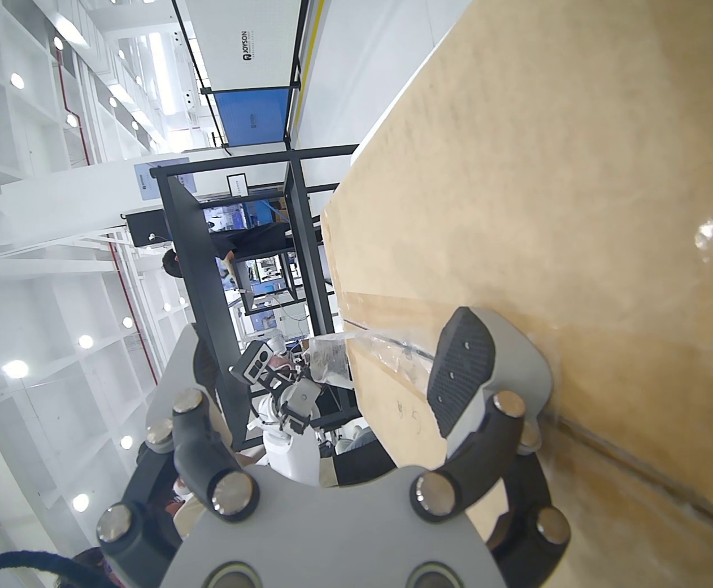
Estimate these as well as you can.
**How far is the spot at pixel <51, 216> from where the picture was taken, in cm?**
267.7 centimeters

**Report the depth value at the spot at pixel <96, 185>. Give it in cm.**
280.4 centimeters

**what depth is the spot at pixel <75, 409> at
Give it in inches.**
122.2 inches

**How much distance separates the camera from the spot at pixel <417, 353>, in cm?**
16.2 centimeters

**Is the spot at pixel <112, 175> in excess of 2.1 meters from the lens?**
Yes

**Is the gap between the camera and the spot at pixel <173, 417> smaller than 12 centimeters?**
Yes

